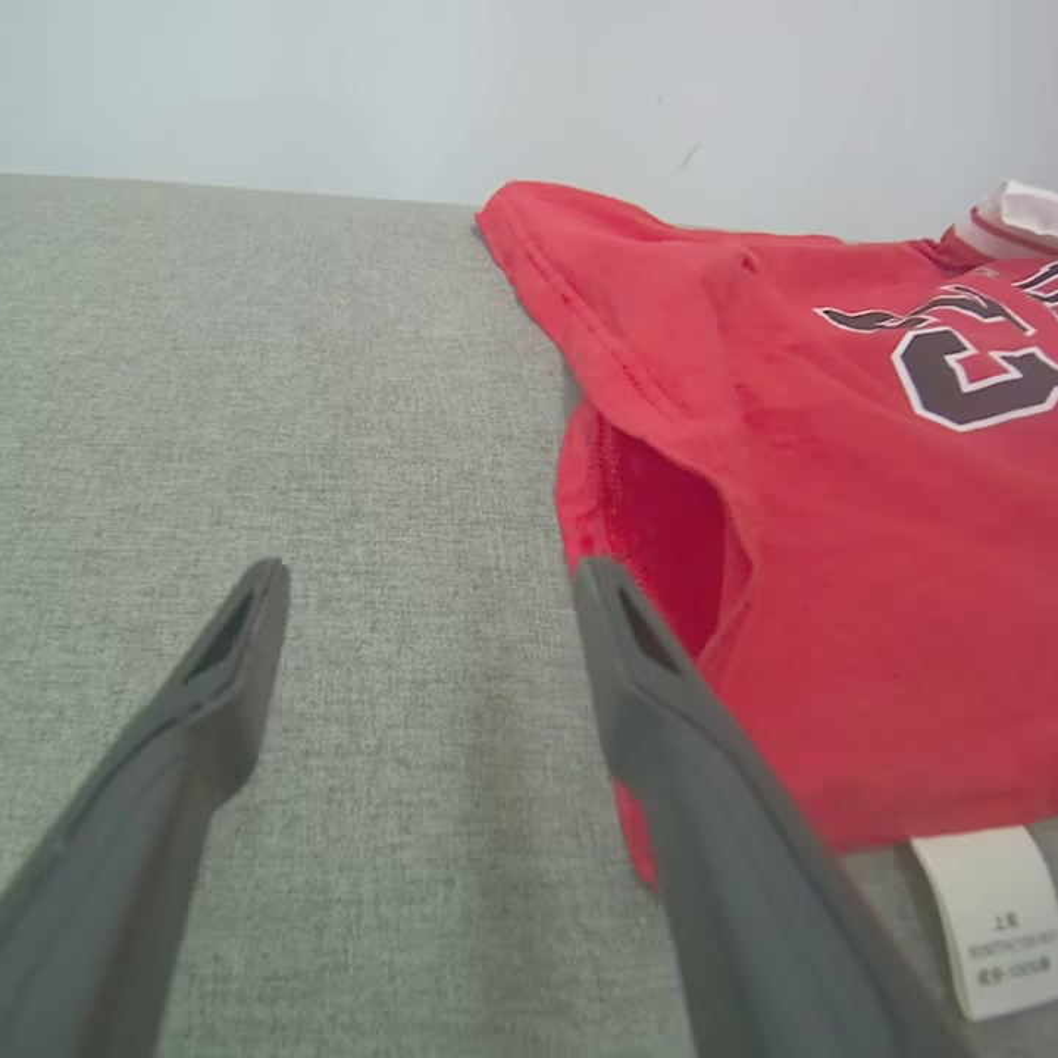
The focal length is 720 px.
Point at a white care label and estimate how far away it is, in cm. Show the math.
Pixel: (988, 872)
Opposite edges: (972, 832), (1024, 1008)
Size in the image = sqrt((1024 - 972)**2 + (1008 - 832)**2) = 184 px
Real size ~ 3.2 cm
Depth = focal length * real size / size in the image = 720 * 3.2 / 184 = 12.5 cm
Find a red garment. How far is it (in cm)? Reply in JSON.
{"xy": [961, 479], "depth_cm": 20.2}
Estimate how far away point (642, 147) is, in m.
0.538
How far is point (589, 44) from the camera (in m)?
0.492
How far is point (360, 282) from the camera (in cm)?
27.5
